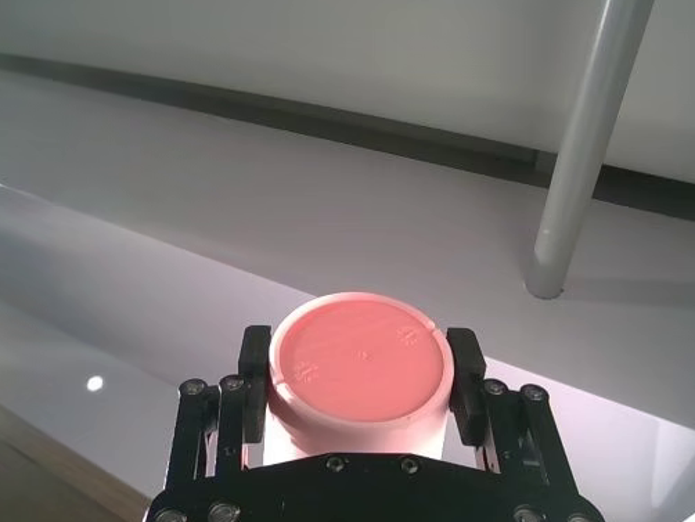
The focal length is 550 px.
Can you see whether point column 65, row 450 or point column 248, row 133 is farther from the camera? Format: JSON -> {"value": "point column 65, row 450"}
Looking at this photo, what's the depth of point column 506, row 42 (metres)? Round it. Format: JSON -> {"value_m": 0.77}
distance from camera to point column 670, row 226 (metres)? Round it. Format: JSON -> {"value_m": 0.84}
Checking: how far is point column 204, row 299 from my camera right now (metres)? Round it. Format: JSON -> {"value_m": 0.92}
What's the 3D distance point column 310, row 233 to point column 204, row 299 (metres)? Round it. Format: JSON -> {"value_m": 0.23}
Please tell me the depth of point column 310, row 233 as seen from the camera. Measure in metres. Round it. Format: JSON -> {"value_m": 0.85}
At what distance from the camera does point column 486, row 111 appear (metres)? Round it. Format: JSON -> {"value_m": 0.86}
